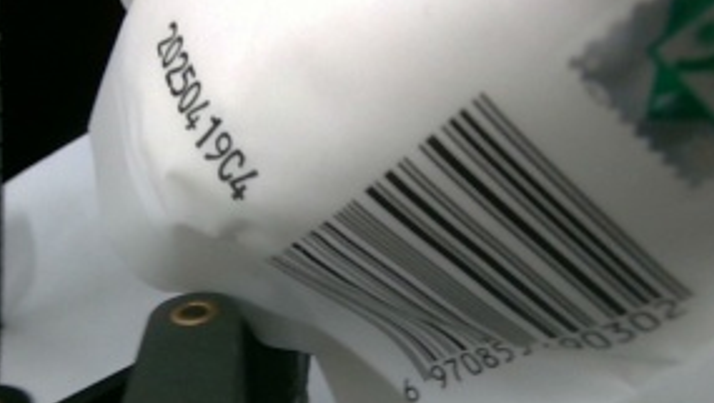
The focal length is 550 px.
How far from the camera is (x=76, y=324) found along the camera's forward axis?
21.3 cm

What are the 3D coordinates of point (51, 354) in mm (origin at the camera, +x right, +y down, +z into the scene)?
(-116, 58, 206)

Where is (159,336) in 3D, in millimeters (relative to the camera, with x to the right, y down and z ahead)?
(-26, 18, 73)

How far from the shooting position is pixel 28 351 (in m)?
0.212

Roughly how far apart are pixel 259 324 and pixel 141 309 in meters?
0.144

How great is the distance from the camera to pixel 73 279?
0.769 ft

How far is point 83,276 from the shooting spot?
0.232 meters

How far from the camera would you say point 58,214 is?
0.920ft

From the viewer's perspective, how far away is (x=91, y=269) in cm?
23.4

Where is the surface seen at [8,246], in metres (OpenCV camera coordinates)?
(-0.178, 0.023, 0.277)

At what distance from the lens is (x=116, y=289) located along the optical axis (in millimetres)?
219

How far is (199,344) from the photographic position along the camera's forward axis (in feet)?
0.235

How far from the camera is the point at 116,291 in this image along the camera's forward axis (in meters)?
0.217
